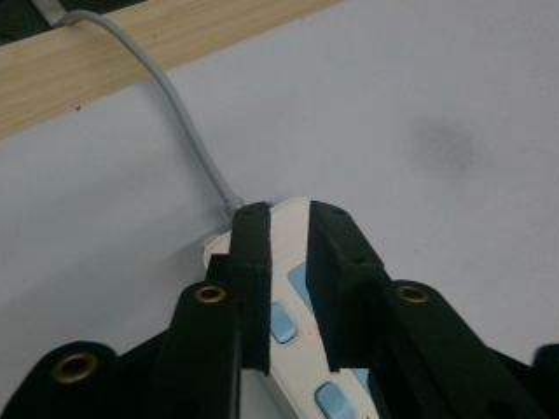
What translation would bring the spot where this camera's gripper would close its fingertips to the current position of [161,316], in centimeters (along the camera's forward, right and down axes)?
(7.8, -6.3, 4.8)

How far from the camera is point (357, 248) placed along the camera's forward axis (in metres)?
0.08

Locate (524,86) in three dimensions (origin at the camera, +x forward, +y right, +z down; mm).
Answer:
(343, 212, -107)

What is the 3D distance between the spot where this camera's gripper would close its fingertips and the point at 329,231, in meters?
0.03

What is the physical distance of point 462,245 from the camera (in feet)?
0.84

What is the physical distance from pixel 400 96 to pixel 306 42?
0.09m

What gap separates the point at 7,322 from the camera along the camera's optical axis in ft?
0.57

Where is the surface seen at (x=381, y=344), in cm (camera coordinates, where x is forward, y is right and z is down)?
(7.5, 2.0, 2.6)

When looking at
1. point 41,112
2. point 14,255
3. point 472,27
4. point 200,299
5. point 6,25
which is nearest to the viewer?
point 200,299

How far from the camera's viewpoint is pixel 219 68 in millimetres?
273

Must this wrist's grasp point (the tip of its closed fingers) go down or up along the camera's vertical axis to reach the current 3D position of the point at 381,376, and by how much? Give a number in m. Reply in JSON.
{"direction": "down", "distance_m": 0.024}

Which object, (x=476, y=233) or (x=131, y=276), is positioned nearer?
(x=131, y=276)

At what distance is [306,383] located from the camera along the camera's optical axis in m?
0.17

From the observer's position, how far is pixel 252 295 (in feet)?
0.26

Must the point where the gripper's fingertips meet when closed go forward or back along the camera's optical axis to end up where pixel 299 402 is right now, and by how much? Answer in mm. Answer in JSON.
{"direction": "forward", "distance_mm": 48}

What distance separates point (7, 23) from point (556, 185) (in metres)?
1.52

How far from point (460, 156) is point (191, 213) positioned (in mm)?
202

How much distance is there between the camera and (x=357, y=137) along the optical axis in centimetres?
27.4

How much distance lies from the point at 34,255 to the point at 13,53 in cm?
17.4

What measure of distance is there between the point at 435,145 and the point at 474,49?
12.8 centimetres

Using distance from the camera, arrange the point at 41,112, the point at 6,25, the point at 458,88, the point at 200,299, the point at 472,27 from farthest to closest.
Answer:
1. the point at 6,25
2. the point at 472,27
3. the point at 458,88
4. the point at 41,112
5. the point at 200,299

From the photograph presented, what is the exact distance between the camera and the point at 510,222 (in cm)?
27.3

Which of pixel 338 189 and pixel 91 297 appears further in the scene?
pixel 338 189

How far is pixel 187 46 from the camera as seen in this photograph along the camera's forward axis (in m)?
0.30

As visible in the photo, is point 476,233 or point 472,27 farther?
point 472,27

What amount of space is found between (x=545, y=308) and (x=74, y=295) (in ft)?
0.92

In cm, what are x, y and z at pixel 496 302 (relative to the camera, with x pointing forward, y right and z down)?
(24.2, 13.4, 5.8)
